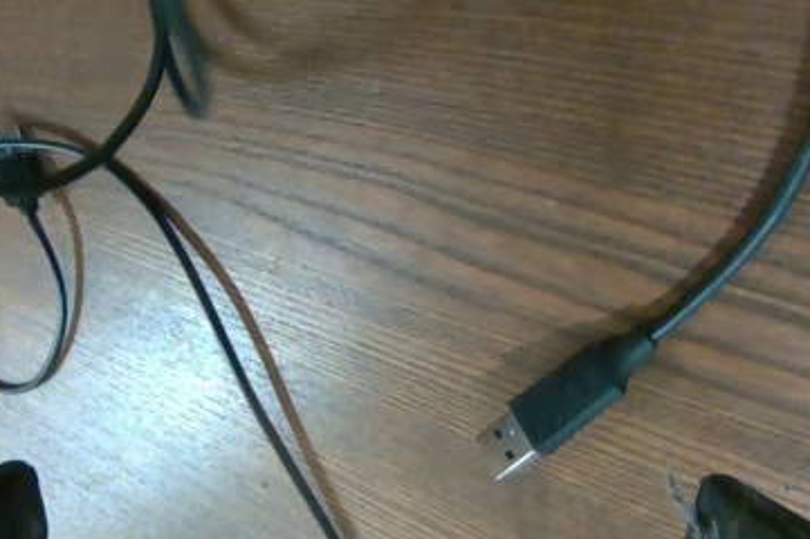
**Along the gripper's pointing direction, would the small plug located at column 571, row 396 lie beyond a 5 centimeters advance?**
yes

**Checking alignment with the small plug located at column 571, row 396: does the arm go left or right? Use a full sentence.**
Horizontally, the small plug located at column 571, row 396 is offset from the gripper to the right.

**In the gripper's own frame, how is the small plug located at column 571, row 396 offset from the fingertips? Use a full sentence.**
The fingertips will meet the small plug located at column 571, row 396 after a gripper-frame move of 4.8 centimeters to the right, 3.6 centimeters down and 7.3 centimeters forward.

